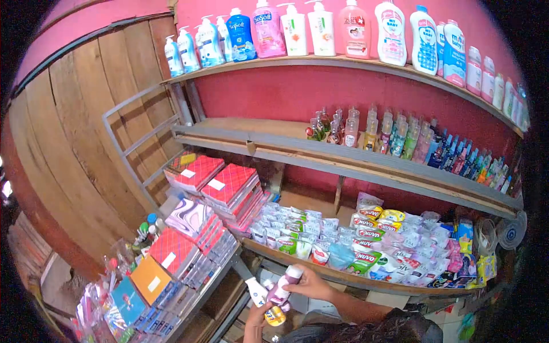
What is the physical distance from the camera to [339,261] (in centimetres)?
61.4

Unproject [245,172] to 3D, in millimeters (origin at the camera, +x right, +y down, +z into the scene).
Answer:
(-110, 5, 886)

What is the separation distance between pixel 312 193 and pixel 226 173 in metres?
0.499

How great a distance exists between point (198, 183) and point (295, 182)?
0.556 m

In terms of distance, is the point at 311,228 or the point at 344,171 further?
the point at 311,228

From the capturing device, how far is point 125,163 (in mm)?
775

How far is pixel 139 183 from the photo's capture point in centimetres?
85.3

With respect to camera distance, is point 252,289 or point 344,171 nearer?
point 252,289

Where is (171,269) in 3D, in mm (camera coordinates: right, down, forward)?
(-374, 385, 527)

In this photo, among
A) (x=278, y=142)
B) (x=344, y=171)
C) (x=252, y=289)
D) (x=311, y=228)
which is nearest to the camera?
(x=252, y=289)

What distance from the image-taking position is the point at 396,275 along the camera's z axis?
1.611 feet

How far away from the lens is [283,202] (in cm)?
109.1

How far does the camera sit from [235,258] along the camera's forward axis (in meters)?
0.852

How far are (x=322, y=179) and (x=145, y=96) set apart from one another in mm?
1179

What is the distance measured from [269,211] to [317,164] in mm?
376

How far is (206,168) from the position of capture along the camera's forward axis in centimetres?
90.2

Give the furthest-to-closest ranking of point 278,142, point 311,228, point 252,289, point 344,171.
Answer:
1. point 311,228
2. point 278,142
3. point 344,171
4. point 252,289

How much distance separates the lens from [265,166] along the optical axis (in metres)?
1.078

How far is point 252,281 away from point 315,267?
1.369 feet

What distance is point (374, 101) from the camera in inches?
23.50

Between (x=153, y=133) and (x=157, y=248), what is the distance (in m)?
0.683

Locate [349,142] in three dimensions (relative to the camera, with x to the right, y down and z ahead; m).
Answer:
(0.289, -0.102, 0.566)
